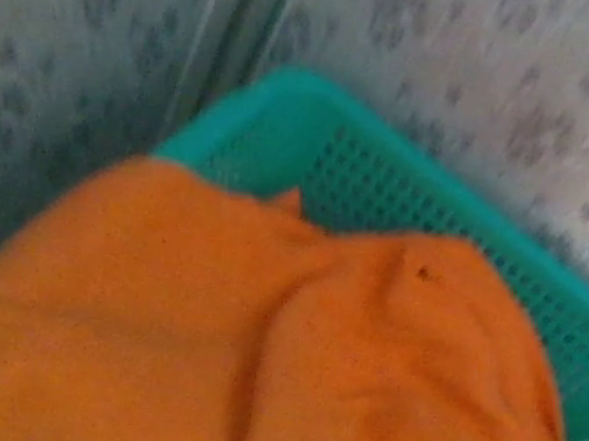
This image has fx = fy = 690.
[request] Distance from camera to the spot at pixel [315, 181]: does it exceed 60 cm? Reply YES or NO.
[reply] NO.
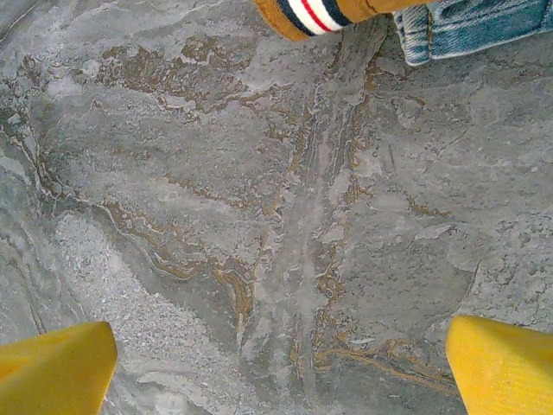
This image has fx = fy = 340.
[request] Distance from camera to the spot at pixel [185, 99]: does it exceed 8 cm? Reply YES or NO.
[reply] YES.
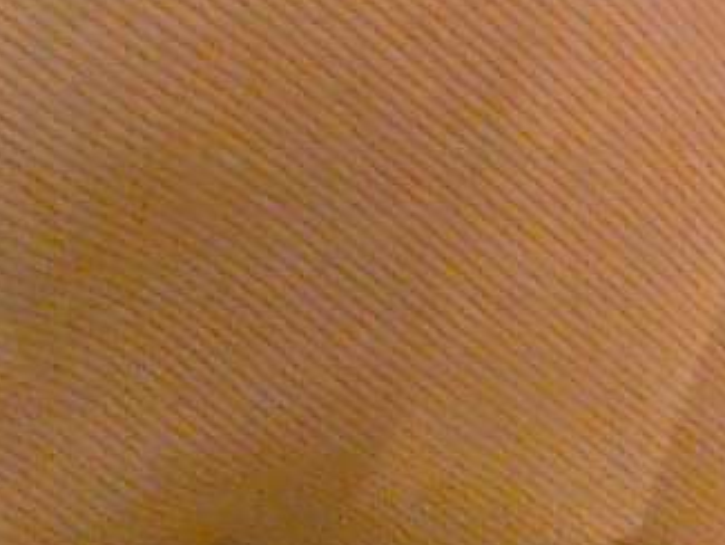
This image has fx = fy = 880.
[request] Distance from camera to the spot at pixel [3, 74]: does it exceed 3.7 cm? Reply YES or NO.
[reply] YES.
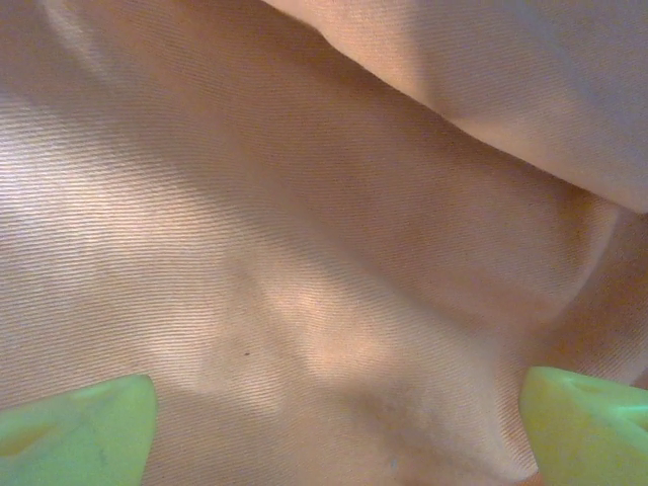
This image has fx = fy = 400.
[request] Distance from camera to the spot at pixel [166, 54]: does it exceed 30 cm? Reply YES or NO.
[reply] NO.
